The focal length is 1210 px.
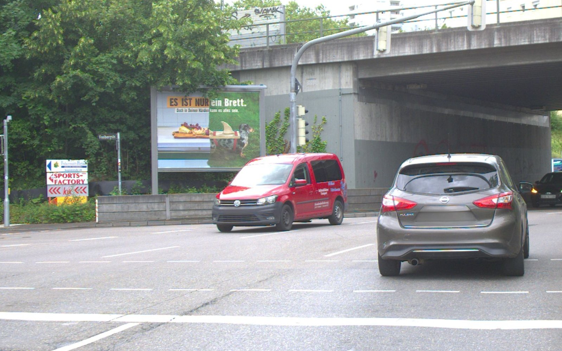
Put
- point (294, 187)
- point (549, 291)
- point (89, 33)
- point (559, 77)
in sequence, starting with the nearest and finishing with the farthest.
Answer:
point (549, 291)
point (294, 187)
point (89, 33)
point (559, 77)

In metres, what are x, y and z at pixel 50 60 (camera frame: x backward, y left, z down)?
(-40.85, 7.79, -3.88)

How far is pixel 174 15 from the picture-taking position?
126 feet

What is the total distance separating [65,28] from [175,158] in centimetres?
547

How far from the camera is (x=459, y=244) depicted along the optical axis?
1376 cm

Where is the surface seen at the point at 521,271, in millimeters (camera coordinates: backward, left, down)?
(-14082, -2800, 1110)

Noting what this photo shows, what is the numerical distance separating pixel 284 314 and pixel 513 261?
343 centimetres

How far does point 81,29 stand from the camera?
129 feet

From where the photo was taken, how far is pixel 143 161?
4241 cm

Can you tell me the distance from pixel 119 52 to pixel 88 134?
114 inches

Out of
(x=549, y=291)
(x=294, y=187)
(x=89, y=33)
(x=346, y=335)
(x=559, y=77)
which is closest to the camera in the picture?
(x=346, y=335)

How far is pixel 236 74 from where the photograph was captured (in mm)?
39753

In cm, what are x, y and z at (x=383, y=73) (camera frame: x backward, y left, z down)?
(-4432, -375, -372)

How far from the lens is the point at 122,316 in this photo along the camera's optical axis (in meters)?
11.5

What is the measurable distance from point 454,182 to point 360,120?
30.3 meters

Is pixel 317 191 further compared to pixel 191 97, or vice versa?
pixel 191 97

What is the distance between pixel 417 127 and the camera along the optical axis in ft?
159

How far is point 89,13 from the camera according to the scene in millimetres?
39193

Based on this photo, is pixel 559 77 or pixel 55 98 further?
pixel 559 77

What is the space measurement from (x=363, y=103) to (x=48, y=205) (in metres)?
12.1

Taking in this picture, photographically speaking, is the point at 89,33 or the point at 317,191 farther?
the point at 89,33

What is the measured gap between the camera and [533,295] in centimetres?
1293

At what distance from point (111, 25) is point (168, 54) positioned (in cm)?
269
